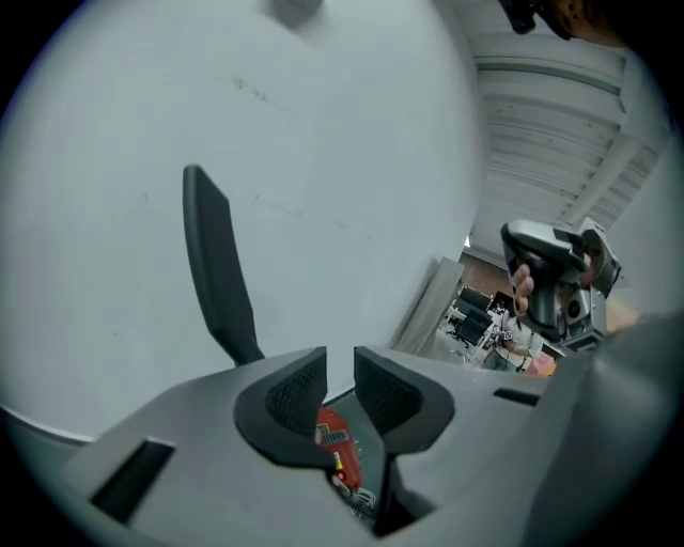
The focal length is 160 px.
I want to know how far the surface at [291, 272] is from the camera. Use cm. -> 32.1 cm
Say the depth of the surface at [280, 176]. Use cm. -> 23.2 cm
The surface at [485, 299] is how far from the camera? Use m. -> 2.782 m
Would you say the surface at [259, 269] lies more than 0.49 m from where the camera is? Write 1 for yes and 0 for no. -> 0
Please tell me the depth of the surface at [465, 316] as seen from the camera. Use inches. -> 117.0 in
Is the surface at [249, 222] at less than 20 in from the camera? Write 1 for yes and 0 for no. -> 1
